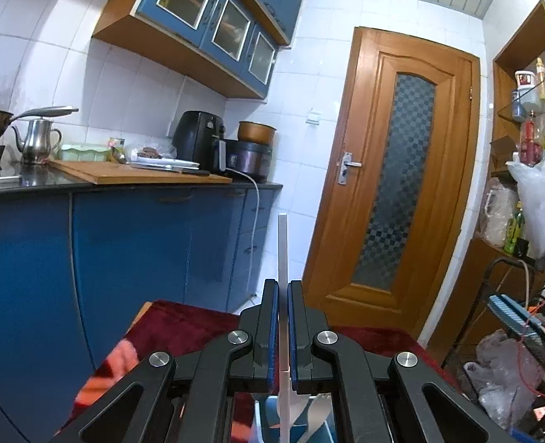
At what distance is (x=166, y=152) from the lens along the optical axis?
107.0 cm

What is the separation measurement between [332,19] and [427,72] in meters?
0.73

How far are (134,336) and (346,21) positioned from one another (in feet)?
6.27

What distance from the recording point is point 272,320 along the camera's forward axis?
3.60 inches

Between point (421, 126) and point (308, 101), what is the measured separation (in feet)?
2.30

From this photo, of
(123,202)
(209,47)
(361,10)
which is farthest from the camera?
(361,10)

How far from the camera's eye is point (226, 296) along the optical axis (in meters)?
1.30

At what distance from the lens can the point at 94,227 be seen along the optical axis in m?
0.51

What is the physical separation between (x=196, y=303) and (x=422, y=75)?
5.644ft

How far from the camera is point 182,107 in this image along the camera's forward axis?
1.28 m

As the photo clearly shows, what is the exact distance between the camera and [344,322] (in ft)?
4.79

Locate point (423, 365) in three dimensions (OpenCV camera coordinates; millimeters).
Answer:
(45, 44, 58)

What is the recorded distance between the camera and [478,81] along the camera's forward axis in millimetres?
1002

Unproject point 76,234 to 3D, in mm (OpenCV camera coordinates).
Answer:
(-458, 31, 461)

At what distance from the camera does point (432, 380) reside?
0.05 metres

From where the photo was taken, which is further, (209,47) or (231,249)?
(231,249)

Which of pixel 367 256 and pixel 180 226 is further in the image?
pixel 367 256

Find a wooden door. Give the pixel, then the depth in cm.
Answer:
(390,194), 129.9 cm

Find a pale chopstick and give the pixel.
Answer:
(283,252)
